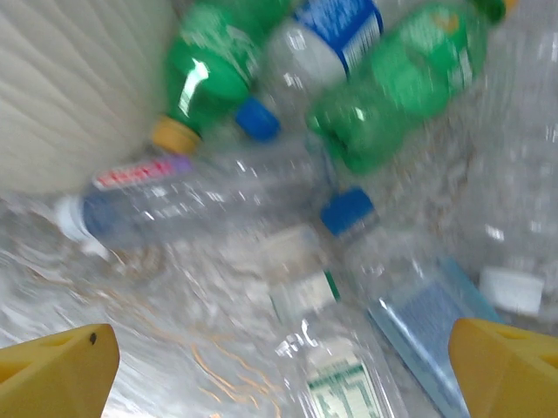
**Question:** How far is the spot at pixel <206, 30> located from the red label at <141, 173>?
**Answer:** 9.9 centimeters.

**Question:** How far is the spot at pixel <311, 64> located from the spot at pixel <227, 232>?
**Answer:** 12.9 centimeters.

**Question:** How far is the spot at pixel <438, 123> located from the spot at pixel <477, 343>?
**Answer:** 20.5 centimeters.

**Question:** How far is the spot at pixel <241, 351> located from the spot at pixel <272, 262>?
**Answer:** 7.4 centimeters.

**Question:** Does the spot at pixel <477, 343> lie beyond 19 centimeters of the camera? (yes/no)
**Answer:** No.

